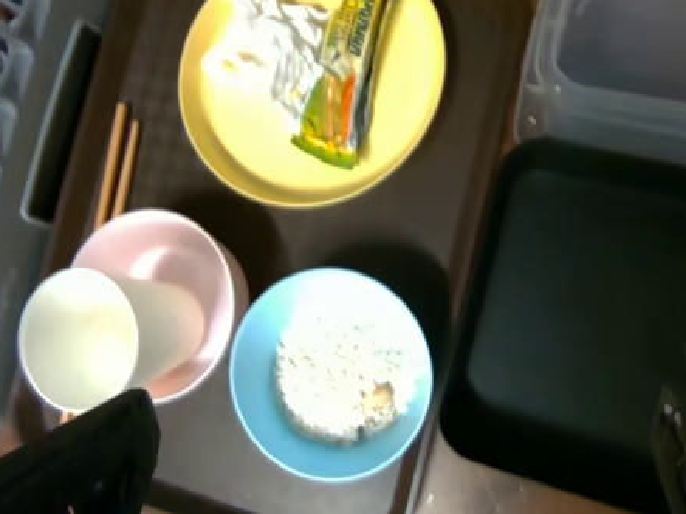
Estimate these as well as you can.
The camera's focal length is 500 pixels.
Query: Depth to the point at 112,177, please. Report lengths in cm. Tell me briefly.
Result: Along the camera's viewing axis, the point at 112,177 is 38.8 cm out.
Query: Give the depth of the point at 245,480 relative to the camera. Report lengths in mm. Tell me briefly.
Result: From the viewpoint of this photo, the point at 245,480 is 352 mm away.
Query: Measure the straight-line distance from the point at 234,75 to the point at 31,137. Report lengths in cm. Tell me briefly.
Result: Between the point at 234,75 and the point at 31,137, the distance is 14.5 cm.
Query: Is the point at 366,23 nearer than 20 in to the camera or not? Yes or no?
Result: yes
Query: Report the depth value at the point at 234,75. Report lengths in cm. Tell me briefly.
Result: The point at 234,75 has a depth from the camera of 36.0 cm.
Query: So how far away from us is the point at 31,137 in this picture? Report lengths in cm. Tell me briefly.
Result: The estimated depth of the point at 31,137 from the camera is 36.5 cm.
